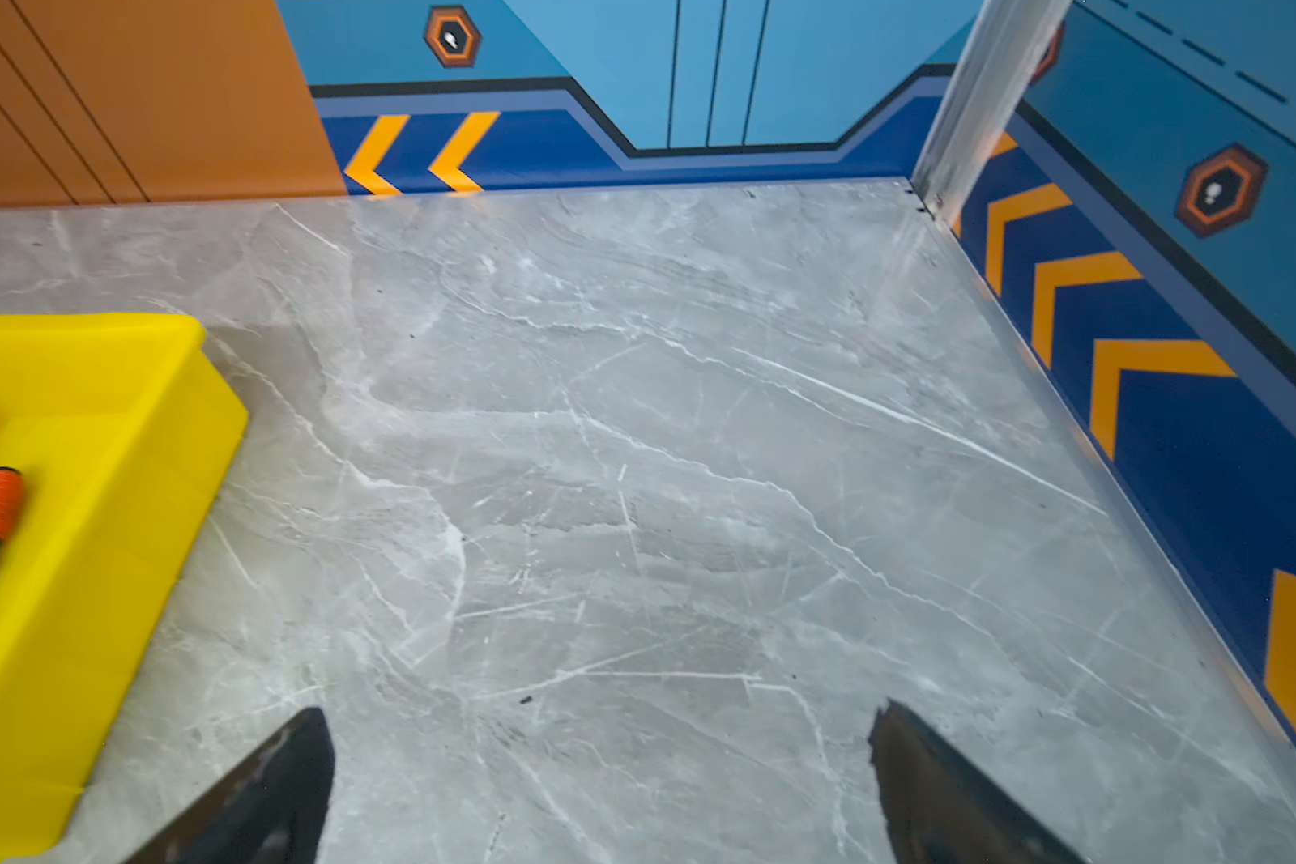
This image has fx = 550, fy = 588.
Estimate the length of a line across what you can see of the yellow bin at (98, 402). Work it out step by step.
Physical size: about 25.2 cm
Edges: (44, 317), (44, 849)
Size in pixels = 849 - 317 = 532 px
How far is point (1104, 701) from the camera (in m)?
0.256
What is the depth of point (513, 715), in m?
0.258
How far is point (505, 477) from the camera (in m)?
0.335
